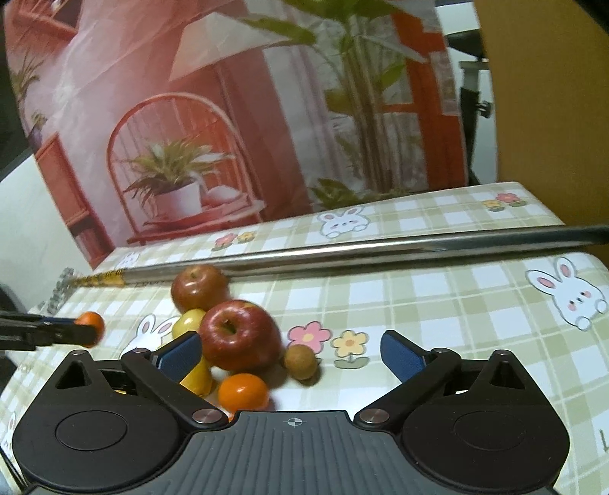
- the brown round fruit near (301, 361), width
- Around 2.8 centimeters.
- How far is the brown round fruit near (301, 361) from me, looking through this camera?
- Around 21.2 centimeters.
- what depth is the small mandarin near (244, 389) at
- Around 19.1 centimeters.
